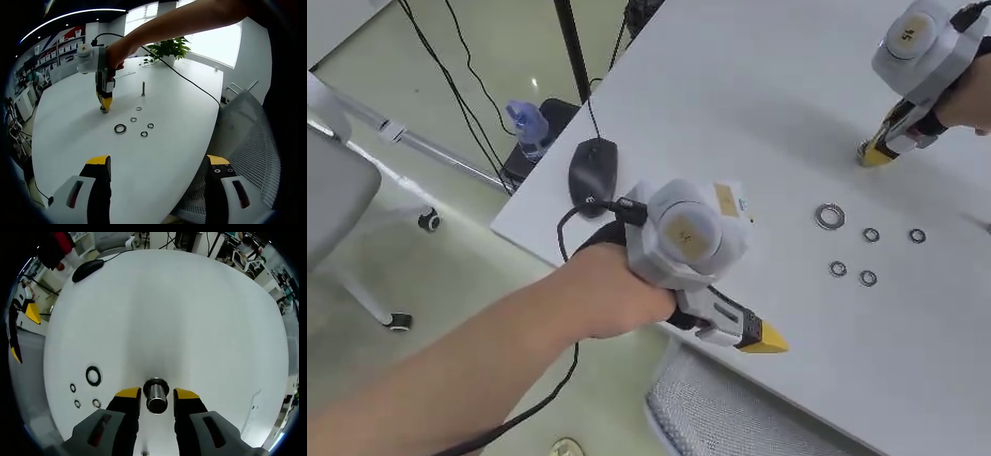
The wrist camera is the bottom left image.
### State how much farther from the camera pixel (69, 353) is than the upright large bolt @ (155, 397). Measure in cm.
7.8

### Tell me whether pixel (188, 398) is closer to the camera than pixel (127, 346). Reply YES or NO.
YES.

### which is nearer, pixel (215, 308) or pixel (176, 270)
pixel (215, 308)

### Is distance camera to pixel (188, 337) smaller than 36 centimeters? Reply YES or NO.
YES.

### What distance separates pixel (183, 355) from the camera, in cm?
14.4

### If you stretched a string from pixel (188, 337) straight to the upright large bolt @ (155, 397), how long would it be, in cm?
10.8

